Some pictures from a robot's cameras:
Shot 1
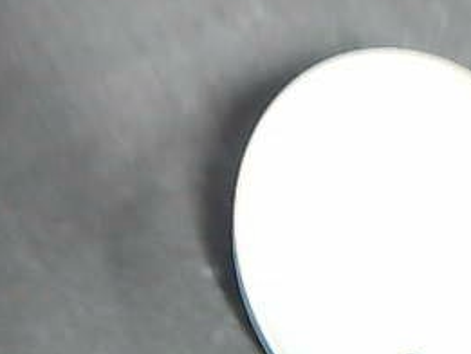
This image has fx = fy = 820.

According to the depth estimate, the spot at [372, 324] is 40.9 cm from the camera.
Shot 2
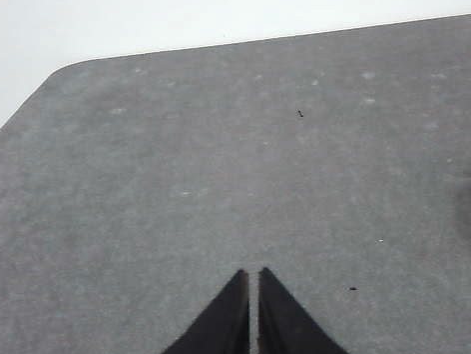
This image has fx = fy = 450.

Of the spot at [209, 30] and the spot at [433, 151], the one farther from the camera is the spot at [209, 30].
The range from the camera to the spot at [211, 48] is 70.9 cm.
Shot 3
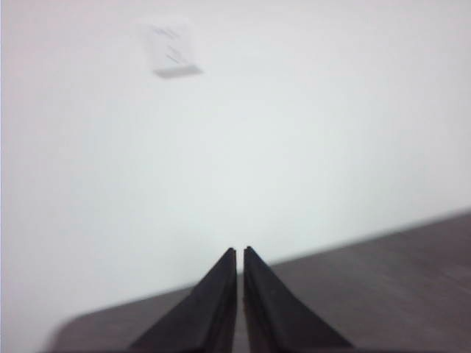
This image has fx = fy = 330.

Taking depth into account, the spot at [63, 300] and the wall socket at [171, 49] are 55.8 cm apart.
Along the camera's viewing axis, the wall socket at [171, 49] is 63.4 cm out.
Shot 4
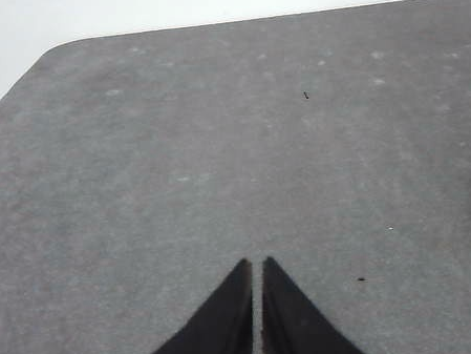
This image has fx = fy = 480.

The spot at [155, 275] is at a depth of 29.6 cm.
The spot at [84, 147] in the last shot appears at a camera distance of 44.2 cm.
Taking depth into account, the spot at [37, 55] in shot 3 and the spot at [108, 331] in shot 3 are 53.8 cm apart.
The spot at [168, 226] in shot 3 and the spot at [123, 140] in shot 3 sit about 20.4 cm from each other.
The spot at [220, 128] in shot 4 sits 44.0 cm from the camera.
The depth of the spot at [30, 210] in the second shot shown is 38.8 cm.
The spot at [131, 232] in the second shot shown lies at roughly 34.4 cm from the camera.
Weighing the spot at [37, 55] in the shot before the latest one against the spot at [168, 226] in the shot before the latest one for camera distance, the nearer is the spot at [37, 55] in the shot before the latest one.
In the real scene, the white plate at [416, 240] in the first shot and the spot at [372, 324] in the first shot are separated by 5.4 cm, point to point.
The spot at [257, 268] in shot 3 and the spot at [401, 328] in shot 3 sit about 59.5 cm from each other.
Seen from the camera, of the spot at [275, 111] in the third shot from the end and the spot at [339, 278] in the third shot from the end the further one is the spot at [275, 111] in the third shot from the end.
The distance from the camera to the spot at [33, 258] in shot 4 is 32.5 cm.
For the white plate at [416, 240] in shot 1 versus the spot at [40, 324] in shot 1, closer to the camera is the spot at [40, 324] in shot 1.
